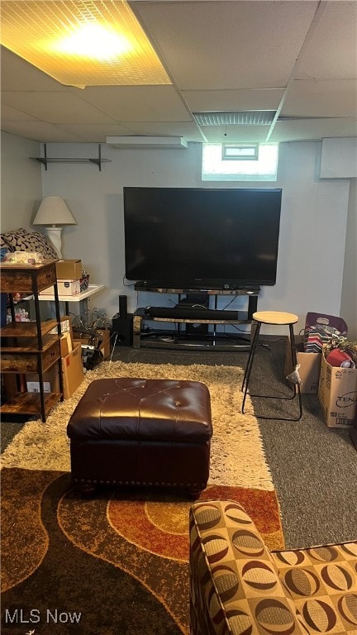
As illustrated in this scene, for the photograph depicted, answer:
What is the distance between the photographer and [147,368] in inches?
151

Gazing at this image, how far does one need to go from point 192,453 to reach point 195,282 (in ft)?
8.39

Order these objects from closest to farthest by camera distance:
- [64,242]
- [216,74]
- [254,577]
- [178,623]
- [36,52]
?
[254,577] → [178,623] → [36,52] → [216,74] → [64,242]

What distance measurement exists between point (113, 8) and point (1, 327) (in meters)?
2.01

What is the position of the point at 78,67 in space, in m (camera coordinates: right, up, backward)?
(-0.46, 1.16, -2.01)

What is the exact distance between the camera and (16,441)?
2.61m

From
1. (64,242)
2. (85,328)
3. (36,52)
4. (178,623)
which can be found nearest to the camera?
(178,623)

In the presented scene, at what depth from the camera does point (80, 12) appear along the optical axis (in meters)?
1.47

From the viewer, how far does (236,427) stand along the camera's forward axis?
2.81 meters

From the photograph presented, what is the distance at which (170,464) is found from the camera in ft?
6.84

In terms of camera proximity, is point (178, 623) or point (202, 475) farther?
point (202, 475)

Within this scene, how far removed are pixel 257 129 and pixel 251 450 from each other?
2647 millimetres

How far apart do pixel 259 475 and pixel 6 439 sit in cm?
154

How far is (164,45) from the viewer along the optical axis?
1779 millimetres

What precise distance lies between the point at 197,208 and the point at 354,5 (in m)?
2.89

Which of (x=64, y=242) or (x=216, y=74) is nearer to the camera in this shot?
(x=216, y=74)

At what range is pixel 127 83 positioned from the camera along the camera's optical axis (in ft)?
7.55

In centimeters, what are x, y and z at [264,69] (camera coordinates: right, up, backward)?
(41, 119, -207)

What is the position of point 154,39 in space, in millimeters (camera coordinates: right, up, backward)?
(-97, 1101, -1706)

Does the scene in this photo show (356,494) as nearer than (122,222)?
Yes

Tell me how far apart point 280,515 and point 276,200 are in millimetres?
3012

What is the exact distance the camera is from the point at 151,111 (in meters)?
3.02

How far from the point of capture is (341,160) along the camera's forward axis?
4180 mm
